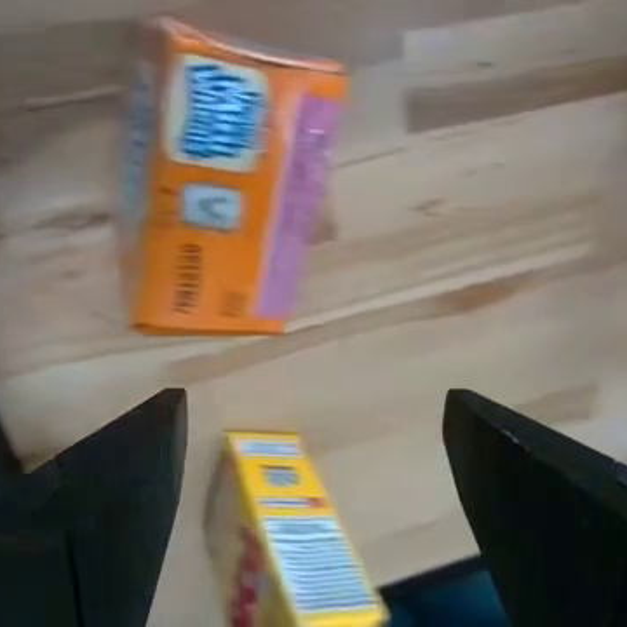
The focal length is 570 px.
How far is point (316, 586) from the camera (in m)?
0.23
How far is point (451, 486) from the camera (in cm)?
38.6
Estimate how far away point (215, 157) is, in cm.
12.5
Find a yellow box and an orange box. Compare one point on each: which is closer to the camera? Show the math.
Yellow box: at (295, 540), depth ≈ 24.9 cm
Orange box: at (225, 175), depth ≈ 12.7 cm
Depths: 12.7 < 24.9
Closer to the camera: orange box
